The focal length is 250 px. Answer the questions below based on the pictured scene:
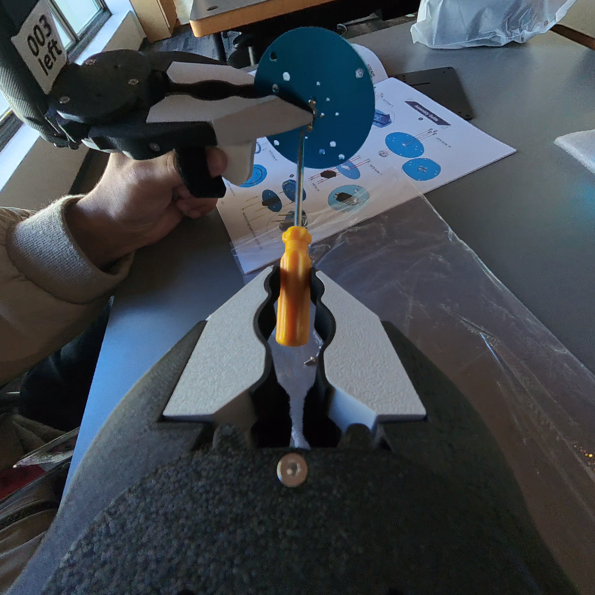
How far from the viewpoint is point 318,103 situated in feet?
0.516

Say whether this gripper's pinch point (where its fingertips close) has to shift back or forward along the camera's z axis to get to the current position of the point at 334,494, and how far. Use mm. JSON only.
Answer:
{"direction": "back", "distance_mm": 106}

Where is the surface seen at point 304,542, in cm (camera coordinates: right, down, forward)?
(0.1, 4.0, 4.1)

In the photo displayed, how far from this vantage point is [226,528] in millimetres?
42

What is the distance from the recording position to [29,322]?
21.6 centimetres

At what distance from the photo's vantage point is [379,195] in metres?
0.240

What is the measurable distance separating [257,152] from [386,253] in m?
0.211

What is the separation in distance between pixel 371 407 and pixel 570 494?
0.140 m

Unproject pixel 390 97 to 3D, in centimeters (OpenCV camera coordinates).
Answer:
(11.7, -25.2, 31.5)

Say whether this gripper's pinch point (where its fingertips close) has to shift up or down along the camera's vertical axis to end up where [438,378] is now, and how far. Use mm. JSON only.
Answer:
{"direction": "down", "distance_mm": 39}

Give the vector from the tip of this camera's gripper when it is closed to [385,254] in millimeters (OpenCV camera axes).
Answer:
(73, -20, 53)

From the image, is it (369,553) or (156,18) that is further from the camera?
(156,18)

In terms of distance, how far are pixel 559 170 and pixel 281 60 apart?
25.4cm

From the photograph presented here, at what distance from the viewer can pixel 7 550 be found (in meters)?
0.199

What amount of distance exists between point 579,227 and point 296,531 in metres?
0.276

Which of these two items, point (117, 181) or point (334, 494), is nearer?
point (334, 494)

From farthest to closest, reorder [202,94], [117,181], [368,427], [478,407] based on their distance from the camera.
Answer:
1. [117,181]
2. [202,94]
3. [478,407]
4. [368,427]

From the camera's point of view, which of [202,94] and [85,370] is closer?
[202,94]

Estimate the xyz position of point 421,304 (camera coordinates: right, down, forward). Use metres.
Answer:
(0.089, 0.005, 0.179)

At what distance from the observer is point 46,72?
152 millimetres

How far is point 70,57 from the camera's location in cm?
225.3

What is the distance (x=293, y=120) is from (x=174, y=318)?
0.172 m

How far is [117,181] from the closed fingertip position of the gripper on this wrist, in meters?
0.166

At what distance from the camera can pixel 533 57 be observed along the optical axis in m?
0.319

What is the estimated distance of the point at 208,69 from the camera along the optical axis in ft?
0.554

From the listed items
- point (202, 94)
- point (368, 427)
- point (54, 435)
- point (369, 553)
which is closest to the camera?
point (369, 553)

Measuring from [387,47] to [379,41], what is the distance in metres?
0.030
